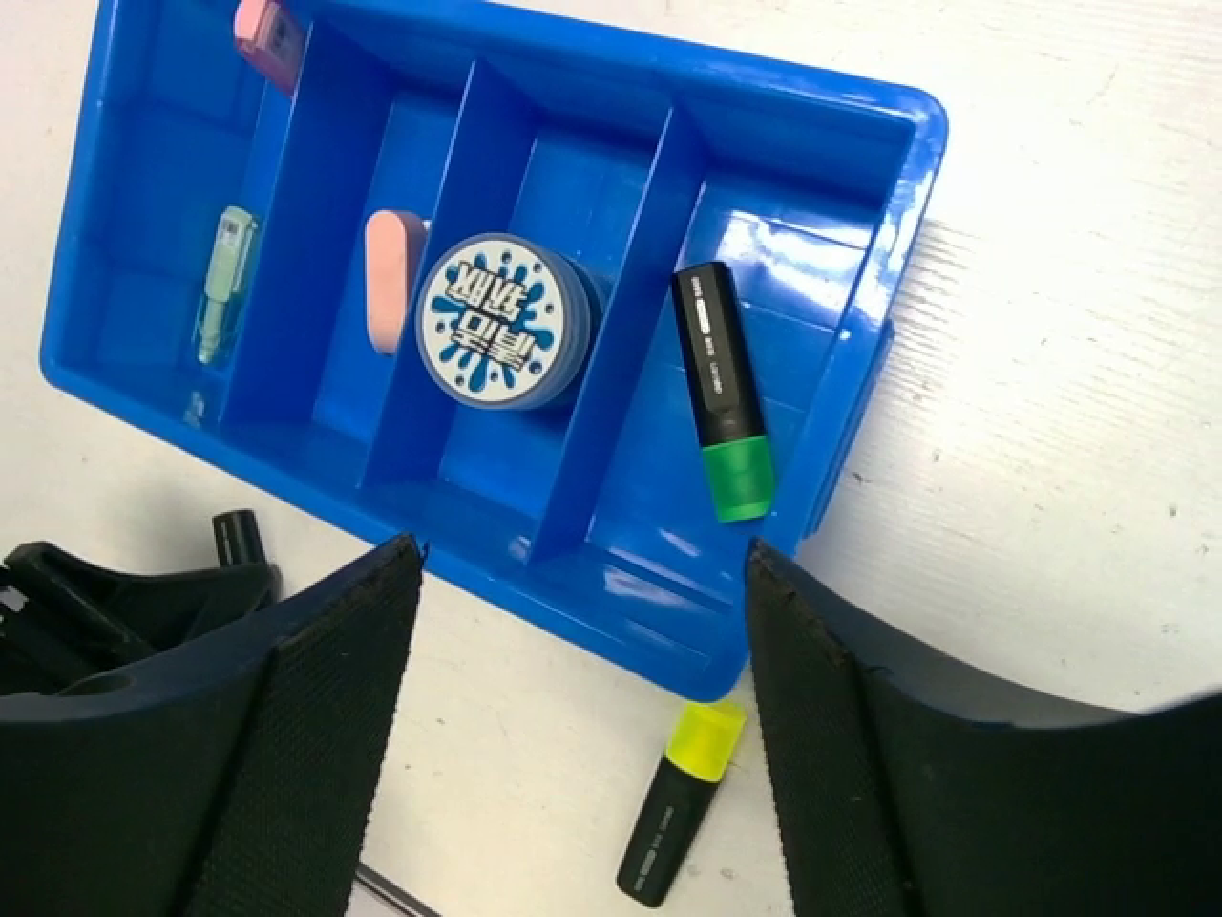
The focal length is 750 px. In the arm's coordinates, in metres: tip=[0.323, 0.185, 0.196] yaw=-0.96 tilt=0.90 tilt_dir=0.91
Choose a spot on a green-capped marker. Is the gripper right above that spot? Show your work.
Green-capped marker: at (732, 430)
Spot straight below the gripper: (739, 496)
Offset right in the image ≈ -0.002 m
Offset up in the image ≈ 0.026 m
Image right, in the arm's axes = (cos(yaw), sin(yaw)) = (cos(-0.96), sin(-0.96)) = (0.574, -0.819)
Image up, in the arm's axes = (-sin(yaw), cos(yaw)) = (0.819, 0.574)
Move = offset right × image right + offset up × image up = -0.002 × (0.574, -0.819) + 0.026 × (0.819, 0.574) = (0.020, 0.017) m
Target = tip + move = (0.323, 0.185) + (0.020, 0.017) = (0.343, 0.202) m
Distance to move = √(0.020² + 0.017²) = 0.026 m
Lined up (within 0.02 m)? 0.026 ≥ 0.02, so no
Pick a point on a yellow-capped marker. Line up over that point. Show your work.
Yellow-capped marker: at (697, 755)
Spot straight below the gripper: (739, 496)
Offset right in the image ≈ -0.018 m
Offset up in the image ≈ -0.112 m
Image right, in the arm's axes = (cos(yaw), sin(yaw)) = (cos(-0.96), sin(-0.96)) = (0.574, -0.819)
Image up, in the arm's axes = (-sin(yaw), cos(yaw)) = (0.819, 0.574)
Move = offset right × image right + offset up × image up = -0.018 × (0.574, -0.819) + (-0.112) × (0.819, 0.574) = (-0.102, -0.050) m
Target = tip + move = (0.323, 0.185) + (-0.102, -0.050) = (0.221, 0.135) m
Distance to move = √((-0.102)² + (-0.050)²) = 0.114 m
Lined up before moving (within 0.02 m)? 0.114 ≥ 0.02, so no
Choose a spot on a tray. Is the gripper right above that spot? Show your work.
Tray: at (728, 148)
Spot straight below the gripper: (739, 496)
Offset right in the image ≈ -0.005 m
Offset up in the image ≈ 0.136 m
Image right, in the arm's axes = (cos(yaw), sin(yaw)) = (cos(-0.96), sin(-0.96)) = (0.574, -0.819)
Image up, in the arm's axes = (-sin(yaw), cos(yaw)) = (0.819, 0.574)
Move = offset right × image right + offset up × image up = -0.005 × (0.574, -0.819) + 0.136 × (0.819, 0.574) = (0.109, 0.082) m
Target = tip + move = (0.323, 0.185) + (0.109, 0.082) = (0.432, 0.267) m
Distance to move = √(0.109² + 0.082²) = 0.136 m
Lined up (within 0.02 m)? 0.136 ≥ 0.02, so no
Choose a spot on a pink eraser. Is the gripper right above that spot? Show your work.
Pink eraser: at (392, 230)
Spot straight below the gripper: (739, 496)
Offset right in the image ≈ -0.143 m
Offset up in the image ≈ 0.111 m
Image right, in the arm's axes = (cos(yaw), sin(yaw)) = (cos(-0.96), sin(-0.96)) = (0.574, -0.819)
Image up, in the arm's axes = (-sin(yaw), cos(yaw)) = (0.819, 0.574)
Move = offset right × image right + offset up × image up = -0.143 × (0.574, -0.819) + 0.111 × (0.819, 0.574) = (0.009, 0.181) m
Target = tip + move = (0.323, 0.185) + (0.009, 0.181) = (0.332, 0.366) m
Distance to move = √(0.009² + 0.181²) = 0.181 m
Lined up (within 0.02 m)? 0.181 ≥ 0.02, so no
